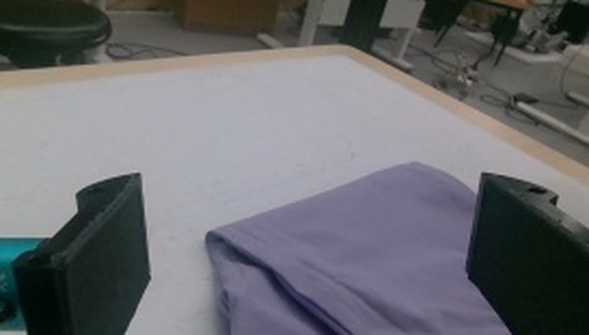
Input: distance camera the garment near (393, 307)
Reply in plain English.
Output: The garment near (393, 307) has a depth from the camera of 0.244 m.
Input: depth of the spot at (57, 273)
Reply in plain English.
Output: Relative to the camera, the spot at (57, 273) sits at a depth of 0.063 m.
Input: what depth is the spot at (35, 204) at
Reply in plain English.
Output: Measured from the camera, the spot at (35, 204) is 0.271 m away.
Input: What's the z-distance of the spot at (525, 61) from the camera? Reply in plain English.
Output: Looking through the camera, the spot at (525, 61) is about 3.631 m away.
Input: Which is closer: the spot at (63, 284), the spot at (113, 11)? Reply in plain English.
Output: Comparing the spot at (63, 284) with the spot at (113, 11), the nearer to the camera is the spot at (63, 284).
